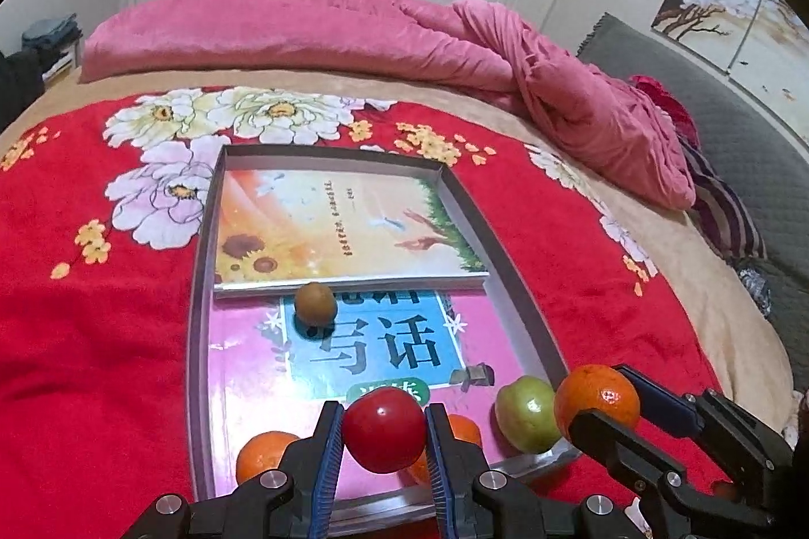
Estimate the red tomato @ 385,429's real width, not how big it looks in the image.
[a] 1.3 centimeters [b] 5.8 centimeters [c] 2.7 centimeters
[c]
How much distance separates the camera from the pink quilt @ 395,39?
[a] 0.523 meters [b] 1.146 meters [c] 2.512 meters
[a]
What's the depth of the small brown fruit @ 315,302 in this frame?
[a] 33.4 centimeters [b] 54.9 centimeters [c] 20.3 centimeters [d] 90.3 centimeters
[c]
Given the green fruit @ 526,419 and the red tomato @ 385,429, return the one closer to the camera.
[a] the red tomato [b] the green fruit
[a]
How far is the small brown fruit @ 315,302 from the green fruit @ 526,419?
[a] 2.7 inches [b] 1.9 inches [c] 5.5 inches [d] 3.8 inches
[c]
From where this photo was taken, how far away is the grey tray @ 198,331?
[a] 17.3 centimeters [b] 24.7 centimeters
[a]
